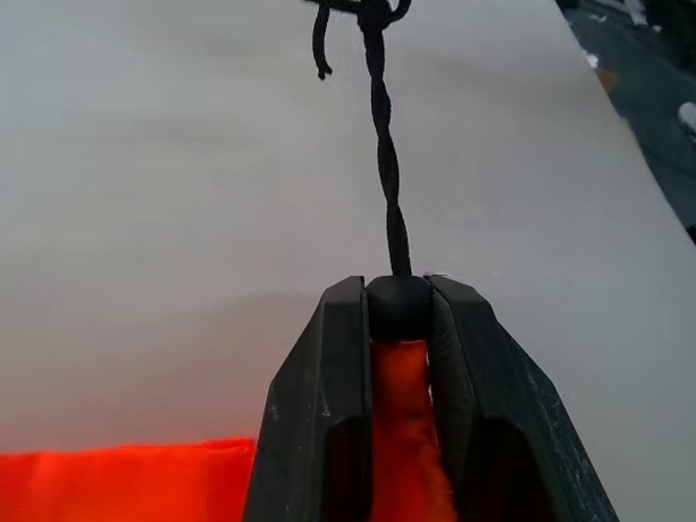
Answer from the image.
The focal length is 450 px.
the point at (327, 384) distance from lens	2.6 inches
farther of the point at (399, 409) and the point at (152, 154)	the point at (152, 154)
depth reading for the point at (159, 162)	5.2 inches
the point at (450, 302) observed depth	3.3 inches
